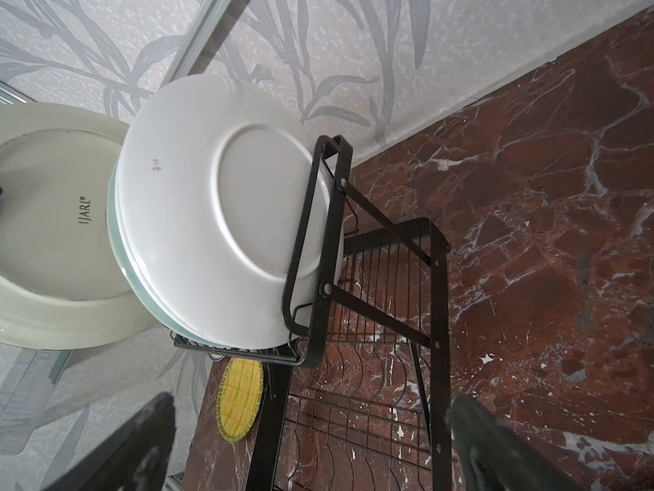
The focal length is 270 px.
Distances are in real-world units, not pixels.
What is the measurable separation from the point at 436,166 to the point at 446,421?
1.207 ft

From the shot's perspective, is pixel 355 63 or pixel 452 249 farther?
pixel 355 63

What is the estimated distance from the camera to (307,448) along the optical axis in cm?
45.6

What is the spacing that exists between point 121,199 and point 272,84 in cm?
49.5

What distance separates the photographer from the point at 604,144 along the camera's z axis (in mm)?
344

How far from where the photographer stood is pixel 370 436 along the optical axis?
15.53 inches

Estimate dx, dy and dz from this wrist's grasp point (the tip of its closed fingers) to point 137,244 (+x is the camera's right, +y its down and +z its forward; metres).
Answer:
(-0.098, -0.051, 0.048)

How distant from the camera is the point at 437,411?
298 millimetres

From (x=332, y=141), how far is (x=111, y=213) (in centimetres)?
18.2

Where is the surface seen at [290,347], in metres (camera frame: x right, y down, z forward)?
(-0.027, 0.068, 0.195)

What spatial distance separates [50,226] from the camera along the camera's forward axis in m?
0.203

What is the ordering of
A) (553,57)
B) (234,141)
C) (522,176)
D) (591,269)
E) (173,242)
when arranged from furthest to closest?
1. (553,57)
2. (522,176)
3. (591,269)
4. (234,141)
5. (173,242)

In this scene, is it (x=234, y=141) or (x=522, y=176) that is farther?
(x=522, y=176)

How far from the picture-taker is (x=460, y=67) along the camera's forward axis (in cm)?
48.9

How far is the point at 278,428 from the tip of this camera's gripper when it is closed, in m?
0.453

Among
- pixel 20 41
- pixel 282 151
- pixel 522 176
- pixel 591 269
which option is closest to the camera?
pixel 282 151

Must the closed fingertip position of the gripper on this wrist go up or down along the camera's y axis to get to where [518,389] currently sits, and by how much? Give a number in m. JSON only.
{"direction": "down", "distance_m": 0.093}

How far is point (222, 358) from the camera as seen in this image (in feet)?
2.410

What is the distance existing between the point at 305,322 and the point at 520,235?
1.026 ft

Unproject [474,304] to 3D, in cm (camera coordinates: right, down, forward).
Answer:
(19.0, 7.2, 37.0)

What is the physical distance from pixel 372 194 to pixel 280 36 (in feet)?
1.033

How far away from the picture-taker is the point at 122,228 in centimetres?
14.2

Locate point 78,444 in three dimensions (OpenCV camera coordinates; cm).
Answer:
(-58.0, 43.2, 60.1)

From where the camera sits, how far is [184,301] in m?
0.154

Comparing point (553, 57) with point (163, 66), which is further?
point (163, 66)

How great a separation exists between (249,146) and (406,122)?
483 millimetres

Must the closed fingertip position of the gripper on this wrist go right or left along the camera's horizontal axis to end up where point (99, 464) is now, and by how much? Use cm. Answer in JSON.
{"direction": "left", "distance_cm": 4.8}
